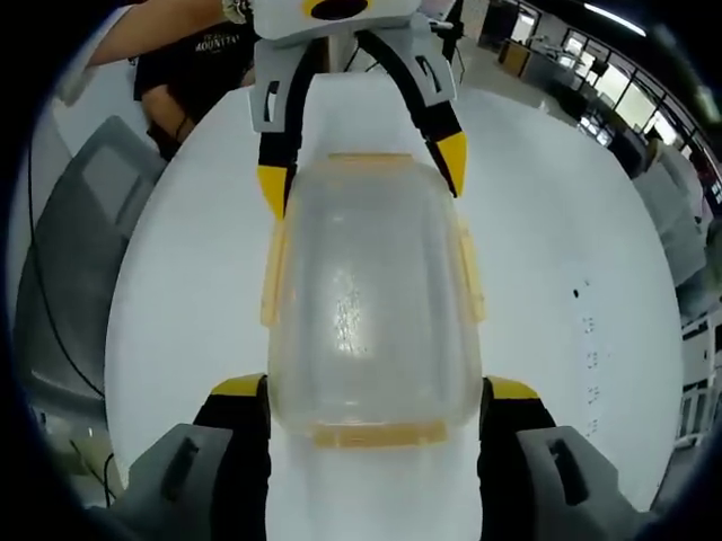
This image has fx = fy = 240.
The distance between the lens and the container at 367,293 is 14.6 centimetres.
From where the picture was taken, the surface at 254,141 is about 27.2 centimetres away.
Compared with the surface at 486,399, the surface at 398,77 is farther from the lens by 2.1 centimetres.
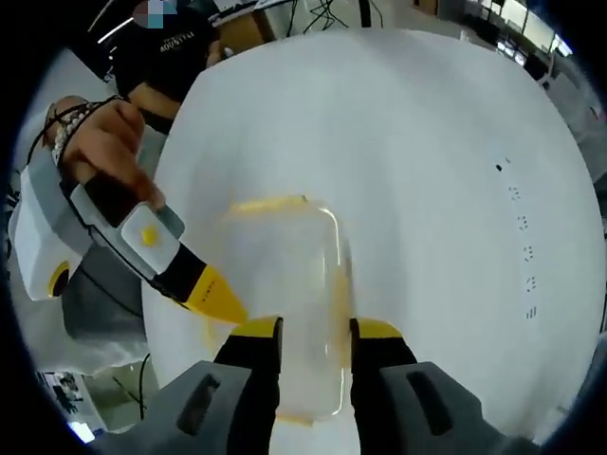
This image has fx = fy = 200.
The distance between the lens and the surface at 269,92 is 28.4 centimetres.
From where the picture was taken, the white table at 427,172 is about 19.9 centimetres away.
